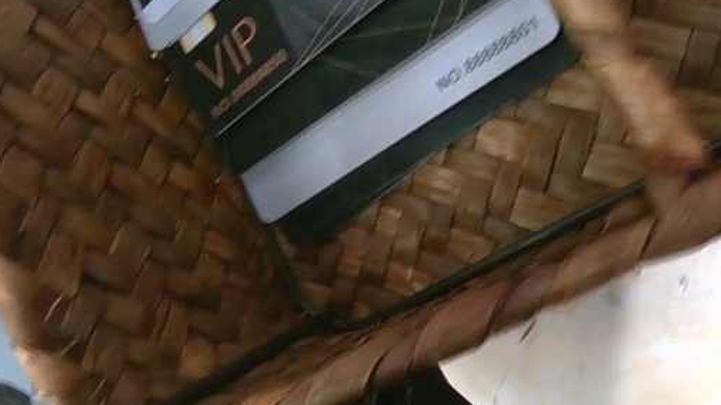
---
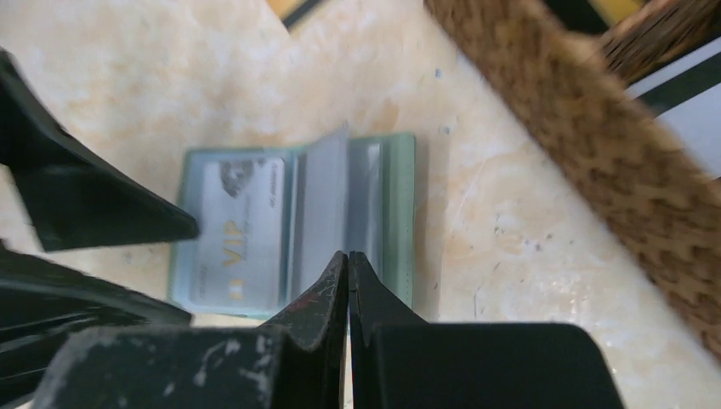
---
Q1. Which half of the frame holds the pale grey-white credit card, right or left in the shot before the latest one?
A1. right

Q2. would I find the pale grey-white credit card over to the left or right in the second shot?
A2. left

